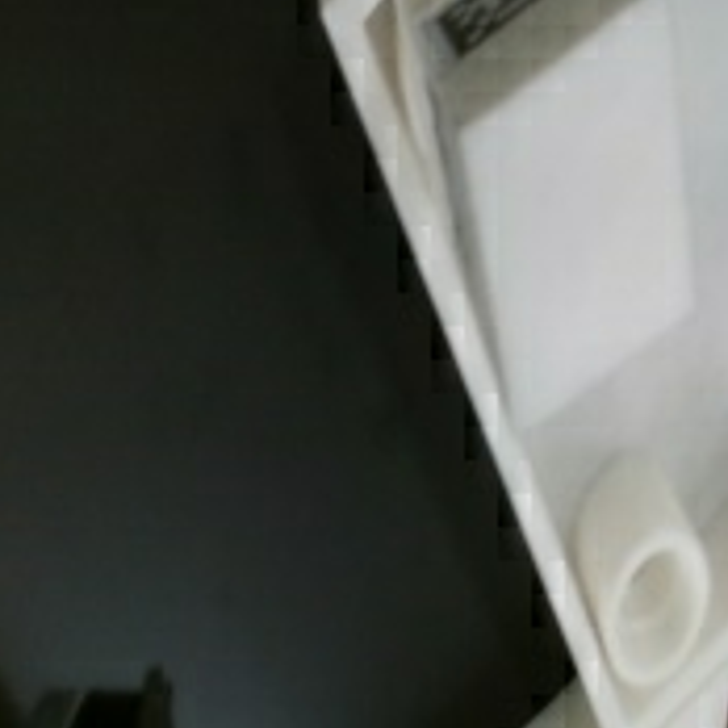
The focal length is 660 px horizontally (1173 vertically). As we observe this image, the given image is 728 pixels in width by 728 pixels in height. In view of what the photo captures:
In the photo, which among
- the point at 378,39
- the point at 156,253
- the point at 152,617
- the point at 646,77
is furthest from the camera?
the point at 152,617

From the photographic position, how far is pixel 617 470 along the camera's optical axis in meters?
0.211

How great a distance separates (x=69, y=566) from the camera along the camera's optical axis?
208 millimetres

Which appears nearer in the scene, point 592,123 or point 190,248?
point 592,123

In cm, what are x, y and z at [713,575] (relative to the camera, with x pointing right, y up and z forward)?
(11.6, -4.0, 21.3)

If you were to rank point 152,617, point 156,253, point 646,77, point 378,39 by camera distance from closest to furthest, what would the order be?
point 646,77, point 378,39, point 156,253, point 152,617

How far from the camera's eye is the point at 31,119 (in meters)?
0.174

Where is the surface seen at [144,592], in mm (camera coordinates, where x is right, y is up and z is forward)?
(-69, -40, 212)

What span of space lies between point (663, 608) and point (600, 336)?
133mm

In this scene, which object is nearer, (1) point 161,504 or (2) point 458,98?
(2) point 458,98

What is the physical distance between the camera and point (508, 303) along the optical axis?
97 mm

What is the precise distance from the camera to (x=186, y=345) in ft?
0.633

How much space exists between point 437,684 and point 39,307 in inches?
5.62

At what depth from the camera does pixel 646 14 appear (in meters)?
0.090

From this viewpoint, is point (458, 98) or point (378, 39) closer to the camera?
point (458, 98)

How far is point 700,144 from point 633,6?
11.7 centimetres

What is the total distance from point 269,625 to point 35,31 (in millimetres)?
118

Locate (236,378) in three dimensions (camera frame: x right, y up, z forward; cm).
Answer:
(-3.7, -0.2, 19.7)

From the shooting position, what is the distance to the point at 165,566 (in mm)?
211

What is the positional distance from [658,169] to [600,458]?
0.128 m

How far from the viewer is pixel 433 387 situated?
8.00 inches

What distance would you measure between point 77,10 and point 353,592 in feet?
0.407

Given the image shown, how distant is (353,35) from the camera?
15.1 centimetres
